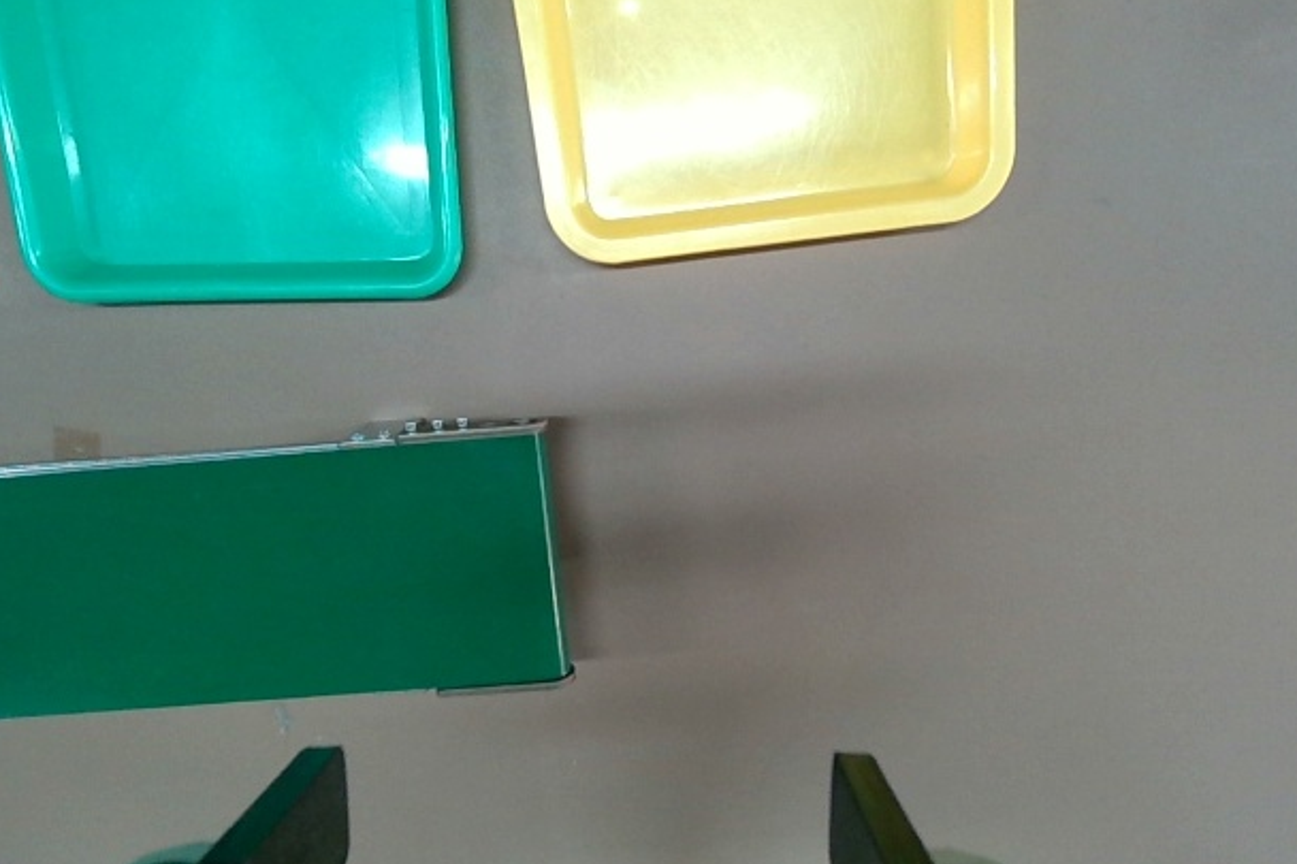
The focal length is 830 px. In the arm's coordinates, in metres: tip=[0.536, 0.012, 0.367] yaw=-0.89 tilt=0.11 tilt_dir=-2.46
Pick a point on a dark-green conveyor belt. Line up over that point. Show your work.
Dark-green conveyor belt: pixel (242, 577)
Where the gripper would land: (628, 437)
Gap right in the image ≈ -0.223 m
Gap up in the image ≈ -0.068 m
Image right, in the arm's axes = (cos(yaw), sin(yaw)) = (cos(-0.89), sin(-0.89)) = (0.629, -0.777)
Image up, in the arm's axes = (-sin(yaw), cos(yaw)) = (0.777, 0.629)
Move = gap right × image right + gap up × image up = -0.223 × (0.629, -0.777) + (-0.068) × (0.777, 0.629) = (-0.193, 0.130) m
Target = tip + move = (0.536, 0.012) + (-0.193, 0.130) = (0.343, 0.142) m
Length of the move = √((-0.193)² + 0.130²) = 0.233 m
Lined up before moving (within 0.02 m)? 0.233 ≥ 0.02, so no
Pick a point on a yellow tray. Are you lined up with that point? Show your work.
Yellow tray: pixel (766, 84)
Where the gripper would land: (628, 437)
Gap right in the image ≈ 0.081 m
Gap up in the image ≈ 0.207 m
Image right, in the arm's axes = (cos(yaw), sin(yaw)) = (cos(-0.89), sin(-0.89)) = (0.629, -0.777)
Image up, in the arm's axes = (-sin(yaw), cos(yaw)) = (0.777, 0.629)
Move = gap right × image right + gap up × image up = 0.081 × (0.629, -0.777) + 0.207 × (0.777, 0.629) = (0.212, 0.067) m
Target = tip + move = (0.536, 0.012) + (0.212, 0.067) = (0.748, 0.079) m
Length of the move = √(0.212² + 0.067²) = 0.222 m
Lined up (within 0.02 m)? 0.222 ≥ 0.02, so no
